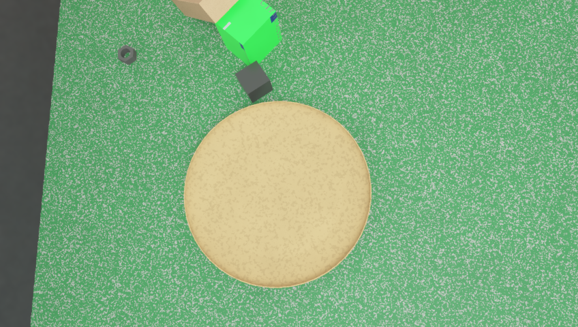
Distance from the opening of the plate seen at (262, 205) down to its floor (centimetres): 2.2
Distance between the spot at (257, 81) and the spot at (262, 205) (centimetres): 18.4
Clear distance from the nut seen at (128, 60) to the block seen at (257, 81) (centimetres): 18.0
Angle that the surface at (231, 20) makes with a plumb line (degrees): 90
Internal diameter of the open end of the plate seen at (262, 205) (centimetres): 26.9
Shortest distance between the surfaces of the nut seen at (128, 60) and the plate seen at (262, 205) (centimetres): 18.9
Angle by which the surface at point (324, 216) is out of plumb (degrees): 90
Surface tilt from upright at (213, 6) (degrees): 42
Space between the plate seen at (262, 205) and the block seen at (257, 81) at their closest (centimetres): 1.3
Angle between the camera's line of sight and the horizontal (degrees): 76
